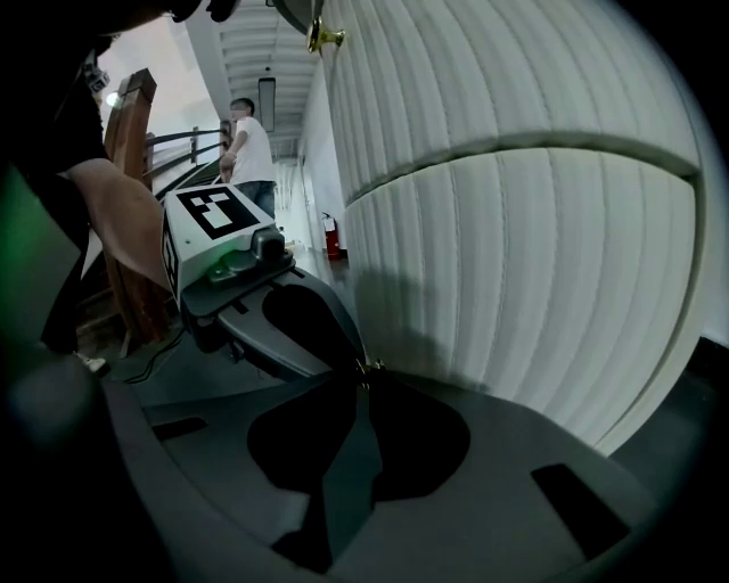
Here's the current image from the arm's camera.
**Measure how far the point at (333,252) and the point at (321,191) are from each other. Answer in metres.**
Around 0.900 metres, point to point.

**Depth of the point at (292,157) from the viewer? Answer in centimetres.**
It's 321.5 centimetres away.

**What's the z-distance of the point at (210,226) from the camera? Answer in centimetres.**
Looks like 10.0 centimetres.

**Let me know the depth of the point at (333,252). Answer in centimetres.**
Looks like 167.6 centimetres.

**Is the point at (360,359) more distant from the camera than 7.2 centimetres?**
Yes

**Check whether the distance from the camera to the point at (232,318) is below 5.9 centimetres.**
No

